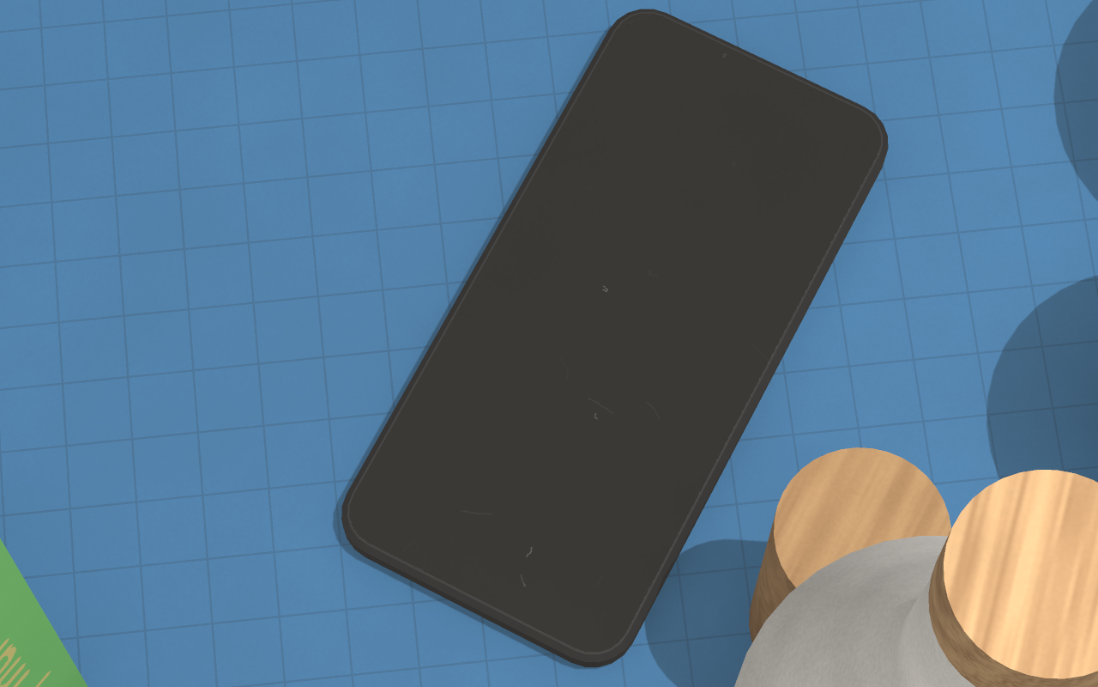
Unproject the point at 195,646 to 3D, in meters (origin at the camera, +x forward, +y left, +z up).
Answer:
(0.732, 0.084, -0.072)

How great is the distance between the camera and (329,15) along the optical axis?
2.581 feet

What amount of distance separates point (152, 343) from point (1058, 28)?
243 millimetres

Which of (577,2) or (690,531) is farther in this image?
(577,2)

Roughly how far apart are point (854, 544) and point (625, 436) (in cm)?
9.6

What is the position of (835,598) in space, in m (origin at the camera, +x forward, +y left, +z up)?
(0.525, -0.049, -0.043)

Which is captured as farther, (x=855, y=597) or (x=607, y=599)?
(x=607, y=599)

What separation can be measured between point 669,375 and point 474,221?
65 millimetres

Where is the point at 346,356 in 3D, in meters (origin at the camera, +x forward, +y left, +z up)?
(0.756, 0.050, -0.003)

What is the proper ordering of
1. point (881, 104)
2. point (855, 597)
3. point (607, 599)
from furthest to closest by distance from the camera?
point (881, 104) > point (607, 599) > point (855, 597)

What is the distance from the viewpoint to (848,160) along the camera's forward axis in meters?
0.766

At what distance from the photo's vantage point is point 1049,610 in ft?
1.399

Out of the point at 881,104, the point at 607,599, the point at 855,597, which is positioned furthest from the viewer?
the point at 881,104

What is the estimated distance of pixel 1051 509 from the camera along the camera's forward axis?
0.431 metres

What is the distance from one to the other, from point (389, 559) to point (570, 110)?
124mm

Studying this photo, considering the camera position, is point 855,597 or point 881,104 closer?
point 855,597

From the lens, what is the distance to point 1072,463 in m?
0.749

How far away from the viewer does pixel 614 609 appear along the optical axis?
727mm

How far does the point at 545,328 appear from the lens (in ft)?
2.462

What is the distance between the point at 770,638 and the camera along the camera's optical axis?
1.759 feet

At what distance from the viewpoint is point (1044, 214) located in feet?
2.527

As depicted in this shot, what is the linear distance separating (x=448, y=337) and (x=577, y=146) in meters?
0.060

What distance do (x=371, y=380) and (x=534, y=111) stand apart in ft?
0.269
